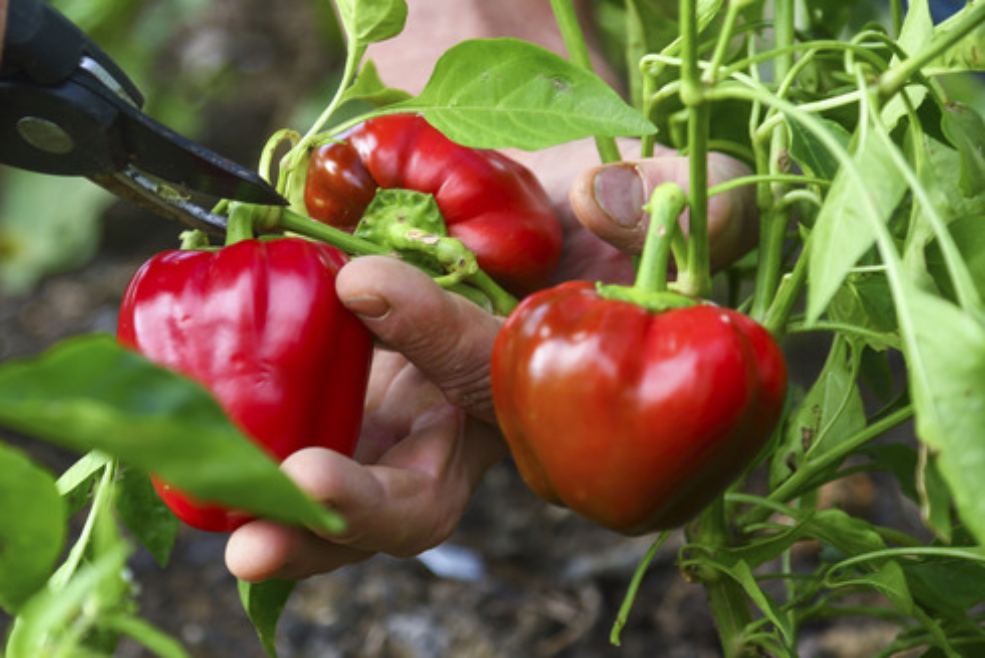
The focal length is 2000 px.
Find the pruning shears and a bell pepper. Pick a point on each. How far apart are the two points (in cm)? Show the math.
Pruning shears: pixel (101, 125), depth ≈ 57.1 cm
Bell pepper: pixel (256, 347), depth ≈ 53.1 cm
Offset in the image plane ≈ 7.7 cm
Depth offset = 57.1 - 53.1 = 4.0 cm
Total distance = √(offset in the image plane² + depth offset²) = √(7.7² + 4.0²) = 8.7 cm
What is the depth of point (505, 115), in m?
0.509
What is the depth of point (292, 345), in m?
0.532
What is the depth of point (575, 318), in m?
0.474
